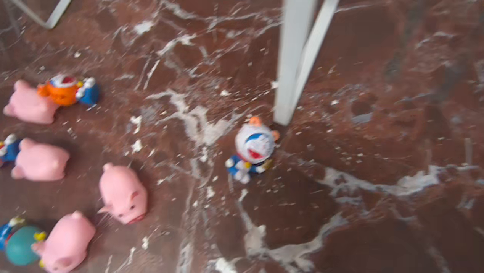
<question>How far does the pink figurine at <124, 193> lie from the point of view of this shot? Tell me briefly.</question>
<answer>Roughly 20.9cm.</answer>
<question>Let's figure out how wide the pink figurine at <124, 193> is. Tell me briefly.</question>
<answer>About 3.7cm.</answer>
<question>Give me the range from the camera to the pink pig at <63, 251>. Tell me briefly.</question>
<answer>Roughly 20.8cm.</answer>
